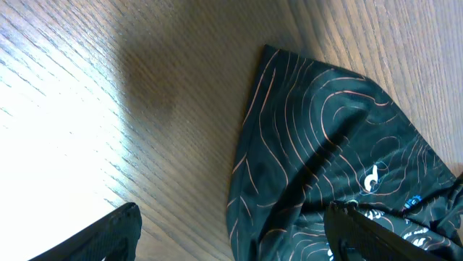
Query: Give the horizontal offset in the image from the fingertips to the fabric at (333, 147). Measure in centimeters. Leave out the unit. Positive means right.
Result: 9.4
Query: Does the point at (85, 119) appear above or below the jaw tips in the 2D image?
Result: above
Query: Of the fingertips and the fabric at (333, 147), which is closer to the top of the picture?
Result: the fabric at (333, 147)
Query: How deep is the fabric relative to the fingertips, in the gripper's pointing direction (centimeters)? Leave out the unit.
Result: 11.9
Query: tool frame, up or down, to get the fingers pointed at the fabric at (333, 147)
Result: down
